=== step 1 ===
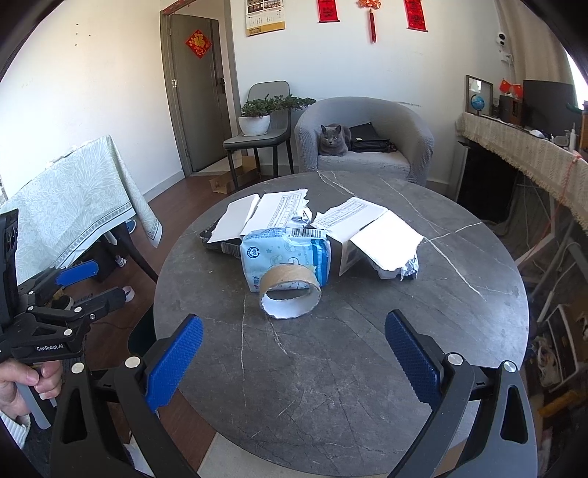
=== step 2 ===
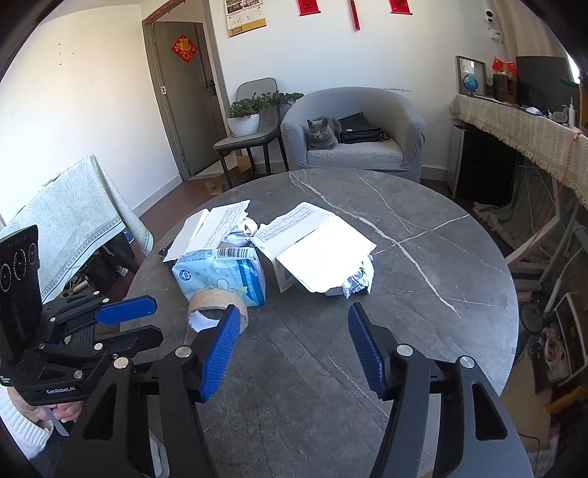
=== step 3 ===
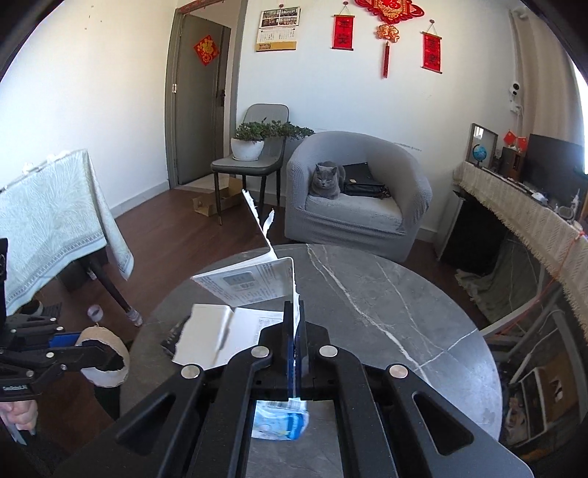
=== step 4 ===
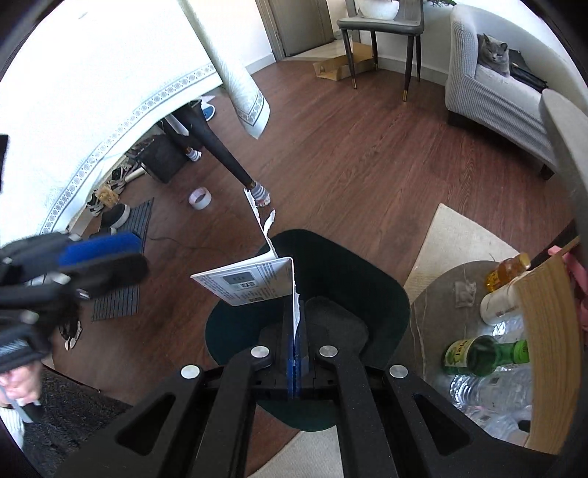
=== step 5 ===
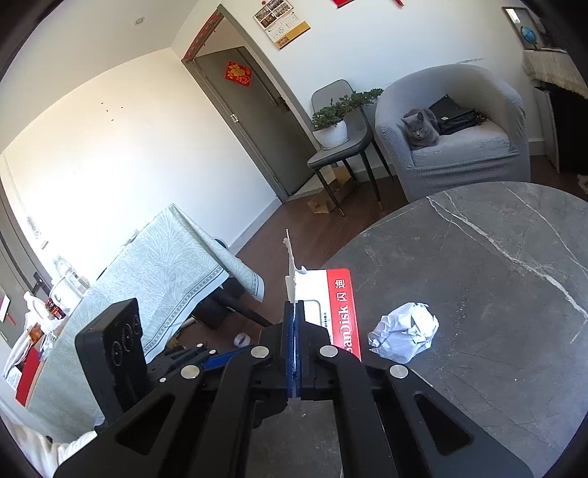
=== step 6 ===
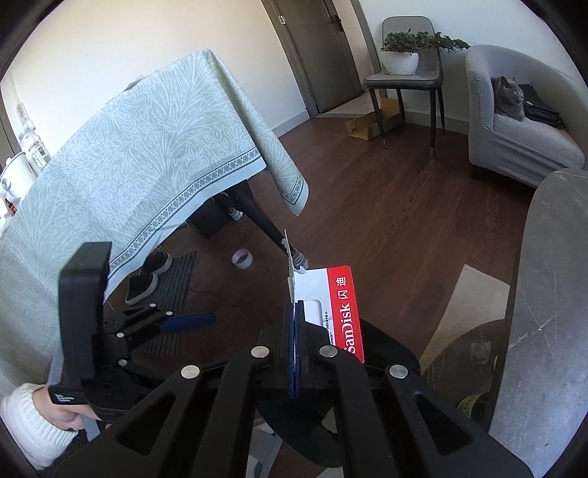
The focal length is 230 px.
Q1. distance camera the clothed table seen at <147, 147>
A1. 30.2cm

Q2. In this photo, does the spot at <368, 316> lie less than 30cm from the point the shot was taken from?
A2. no

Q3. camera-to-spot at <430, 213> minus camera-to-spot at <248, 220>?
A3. -36.3cm

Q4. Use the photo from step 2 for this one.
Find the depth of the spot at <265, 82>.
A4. 132.3cm

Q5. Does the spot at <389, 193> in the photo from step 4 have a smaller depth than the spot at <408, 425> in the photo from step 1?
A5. no

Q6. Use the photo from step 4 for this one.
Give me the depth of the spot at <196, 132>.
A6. 44.8cm

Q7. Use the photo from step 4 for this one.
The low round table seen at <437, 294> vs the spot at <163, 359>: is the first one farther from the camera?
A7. no

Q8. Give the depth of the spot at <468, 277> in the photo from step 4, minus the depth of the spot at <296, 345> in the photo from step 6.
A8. 26.4cm

